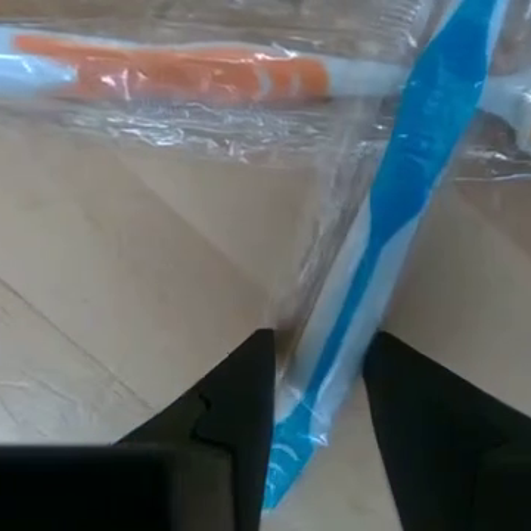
Were this image turned on its side clockwise, would the wrapped blue toothbrush near column 431, row 164 be shown below or above the wrapped orange-and-white toothbrush near column 130, row 67?
Answer: below
After a horizontal flip (left swapped with right), which half of the image would the wrapped blue toothbrush near column 431, row 164 be in, right or left?
Answer: left
Measuring in pixels up from the bottom edge of the photo, is the wrapped orange-and-white toothbrush near column 130, row 67 at a greater height than the wrapped blue toothbrush near column 431, row 164?
Answer: yes
